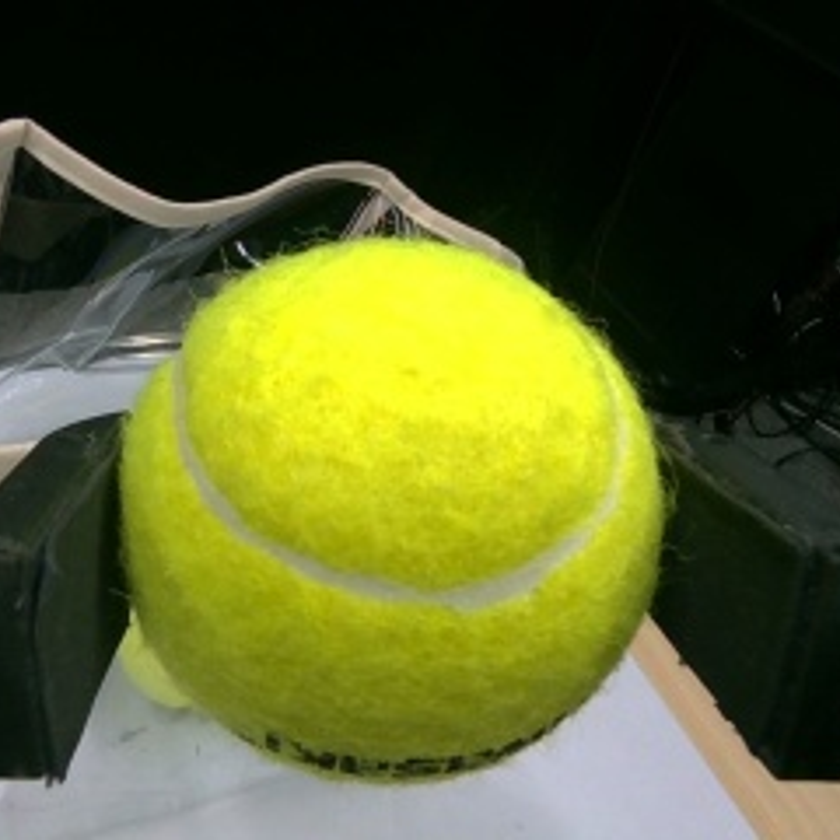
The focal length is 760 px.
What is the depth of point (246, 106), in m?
1.219
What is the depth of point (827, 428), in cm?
165.8
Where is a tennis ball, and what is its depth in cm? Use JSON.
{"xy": [386, 474], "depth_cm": 5.6}
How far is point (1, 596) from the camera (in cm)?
6.2
